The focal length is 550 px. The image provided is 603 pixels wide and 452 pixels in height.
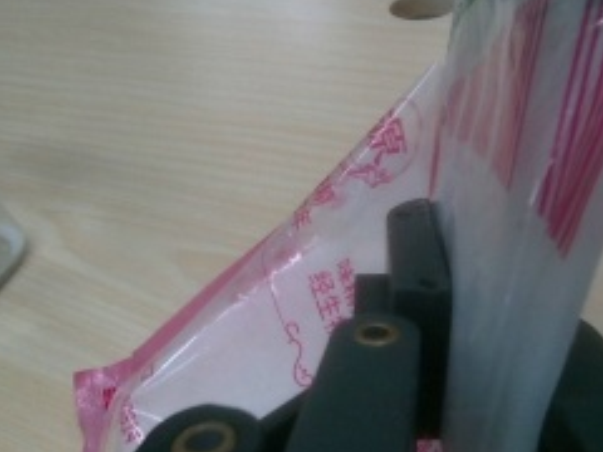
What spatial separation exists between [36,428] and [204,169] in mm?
138

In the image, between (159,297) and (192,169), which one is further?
(192,169)

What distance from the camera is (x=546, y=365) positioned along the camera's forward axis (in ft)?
0.191

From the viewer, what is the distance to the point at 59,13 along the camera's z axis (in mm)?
508

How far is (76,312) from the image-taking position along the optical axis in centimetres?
23.4

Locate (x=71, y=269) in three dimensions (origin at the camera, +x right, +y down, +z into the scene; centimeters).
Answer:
(-9.8, 1.9, 25.4)

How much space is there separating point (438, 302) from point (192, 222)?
7.74 inches

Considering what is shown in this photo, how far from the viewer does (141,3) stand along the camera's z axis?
1.620 feet

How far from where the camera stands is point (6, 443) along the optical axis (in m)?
0.197

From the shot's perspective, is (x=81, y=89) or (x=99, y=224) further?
(x=81, y=89)

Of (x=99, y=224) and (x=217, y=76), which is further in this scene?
(x=217, y=76)

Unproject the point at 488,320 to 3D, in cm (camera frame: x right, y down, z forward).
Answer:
(2.3, 1.2, 6.5)

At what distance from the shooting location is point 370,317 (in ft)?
0.248

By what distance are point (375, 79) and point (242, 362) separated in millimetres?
216

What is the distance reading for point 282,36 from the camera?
0.393m

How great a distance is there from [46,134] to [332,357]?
1.083ft

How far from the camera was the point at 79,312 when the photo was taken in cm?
23.3

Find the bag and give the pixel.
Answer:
(551, 131)
